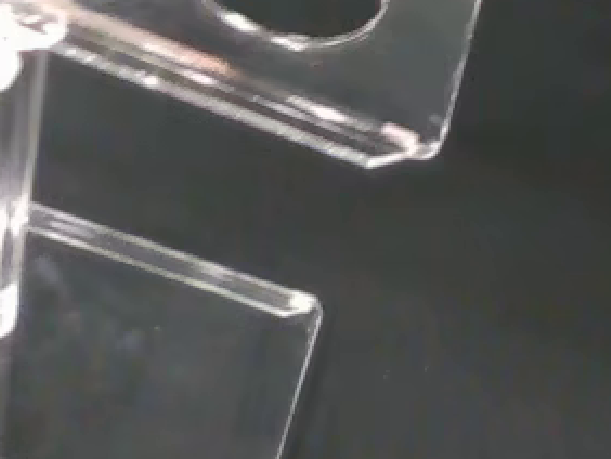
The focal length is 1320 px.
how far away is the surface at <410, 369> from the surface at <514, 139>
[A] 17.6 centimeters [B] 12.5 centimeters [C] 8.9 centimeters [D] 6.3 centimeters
[B] 12.5 centimeters

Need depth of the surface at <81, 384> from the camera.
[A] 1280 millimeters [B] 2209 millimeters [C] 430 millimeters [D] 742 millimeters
[C] 430 millimeters

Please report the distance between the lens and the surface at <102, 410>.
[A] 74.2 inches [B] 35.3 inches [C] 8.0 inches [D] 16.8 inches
[D] 16.8 inches

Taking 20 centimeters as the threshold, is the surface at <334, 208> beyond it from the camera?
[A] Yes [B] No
[A] Yes

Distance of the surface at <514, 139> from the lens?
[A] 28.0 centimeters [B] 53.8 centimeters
[B] 53.8 centimeters

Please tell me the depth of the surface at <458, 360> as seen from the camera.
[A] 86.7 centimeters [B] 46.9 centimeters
[B] 46.9 centimeters

